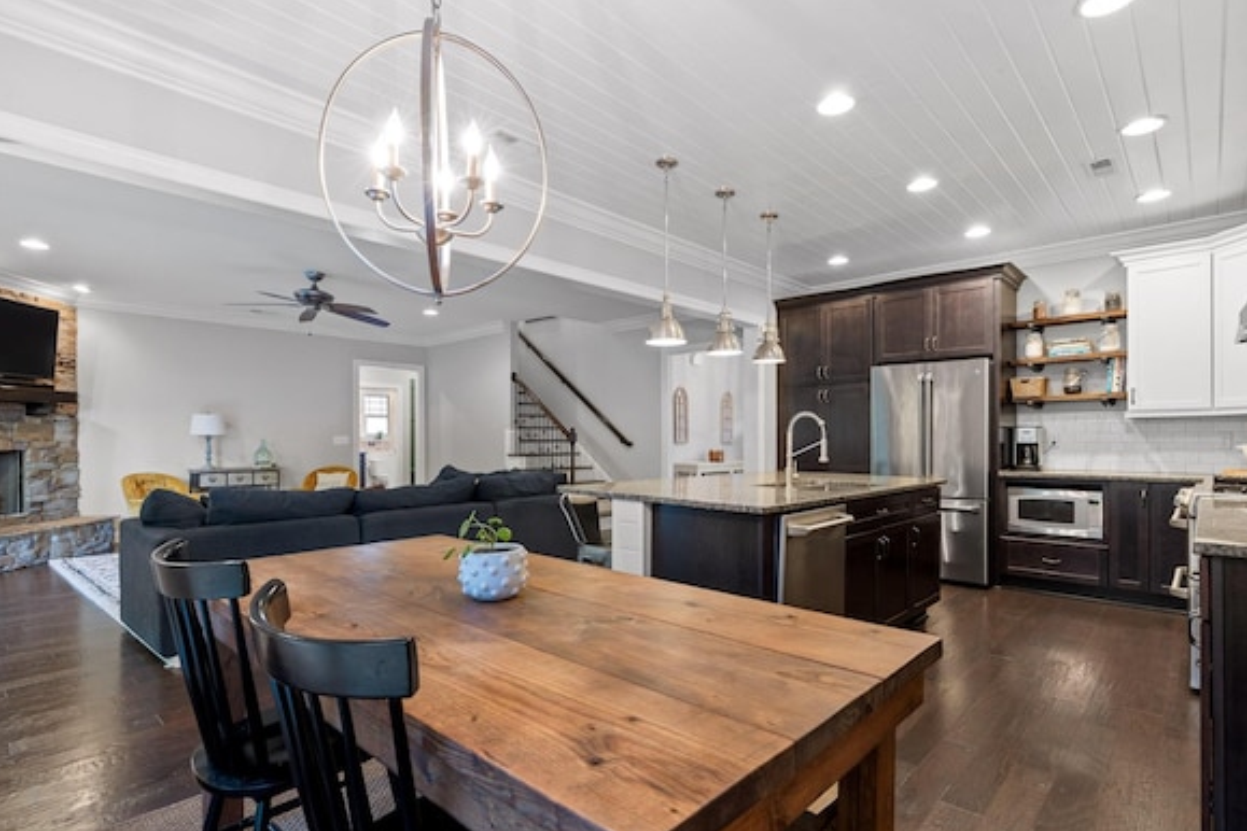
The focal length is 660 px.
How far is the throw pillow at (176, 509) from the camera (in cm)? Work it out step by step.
Opposite edges: (139, 509), (206, 514)
Actual span ≈ 35.3 cm
Span in the image = √((206 - 139)² + (514 - 509)²) = 67 px
Depth = focal length × actual span / span in the image = 660 × 35.3 / 67 = 347.7 cm
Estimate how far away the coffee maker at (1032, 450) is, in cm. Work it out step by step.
Opposite edges: (1029, 425), (1029, 469)
Actual span ≈ 34.2 cm
Span in the image = 469 - 425 = 44 px
Depth = focal length × actual span / span in the image = 660 × 34.2 / 44 = 513.0 cm
